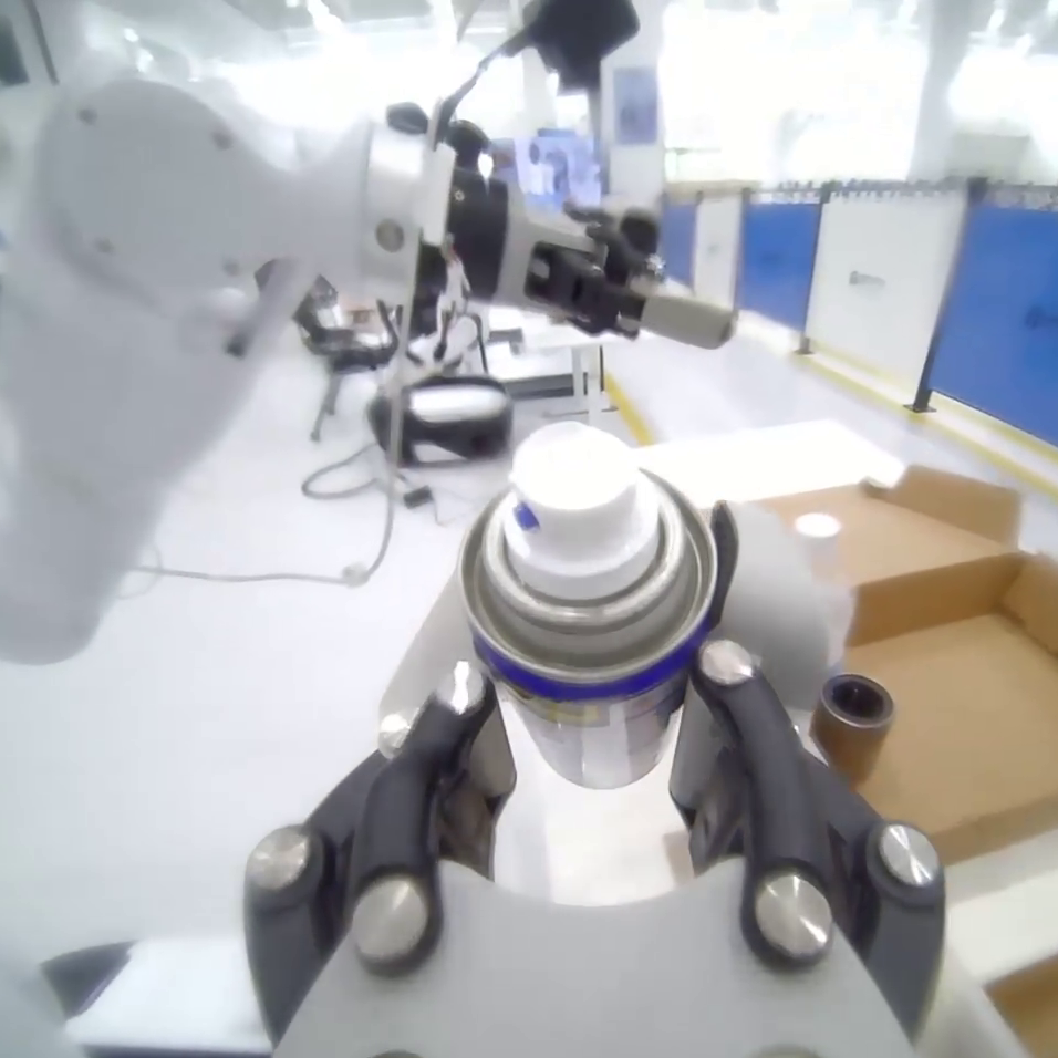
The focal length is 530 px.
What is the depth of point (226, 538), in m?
2.315
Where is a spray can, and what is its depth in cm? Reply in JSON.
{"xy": [591, 569], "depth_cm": 7.1}
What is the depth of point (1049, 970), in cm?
23.9
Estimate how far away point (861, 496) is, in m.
0.713
